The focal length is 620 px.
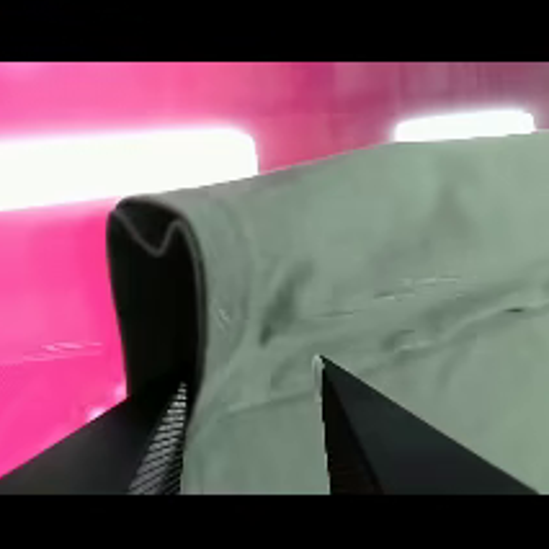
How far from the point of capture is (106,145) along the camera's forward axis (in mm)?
226

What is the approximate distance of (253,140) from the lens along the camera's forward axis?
0.859 ft

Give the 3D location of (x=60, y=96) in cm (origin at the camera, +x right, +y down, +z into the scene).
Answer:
(-7.5, -6.3, 21.7)

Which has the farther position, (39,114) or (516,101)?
(516,101)

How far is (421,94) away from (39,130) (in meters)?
0.193

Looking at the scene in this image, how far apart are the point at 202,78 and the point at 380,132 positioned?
0.320 feet

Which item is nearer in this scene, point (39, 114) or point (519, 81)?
point (39, 114)

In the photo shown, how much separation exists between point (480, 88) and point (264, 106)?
0.146m

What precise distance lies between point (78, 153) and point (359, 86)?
0.141 metres

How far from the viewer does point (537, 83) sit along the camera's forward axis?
37.6 centimetres

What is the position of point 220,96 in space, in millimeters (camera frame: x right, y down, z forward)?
(-22, -72, 253)

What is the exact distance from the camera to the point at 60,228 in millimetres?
217

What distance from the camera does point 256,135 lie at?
262 millimetres

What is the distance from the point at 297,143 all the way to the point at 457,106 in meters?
0.111

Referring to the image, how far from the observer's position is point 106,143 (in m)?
0.226

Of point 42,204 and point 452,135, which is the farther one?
point 452,135

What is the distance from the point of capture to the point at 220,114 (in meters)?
0.253

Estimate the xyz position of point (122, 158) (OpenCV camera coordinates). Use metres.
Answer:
(-0.057, -0.043, 0.229)

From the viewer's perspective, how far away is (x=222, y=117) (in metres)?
0.253

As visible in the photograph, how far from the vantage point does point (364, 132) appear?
29.7cm

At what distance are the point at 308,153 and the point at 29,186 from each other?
0.122 metres
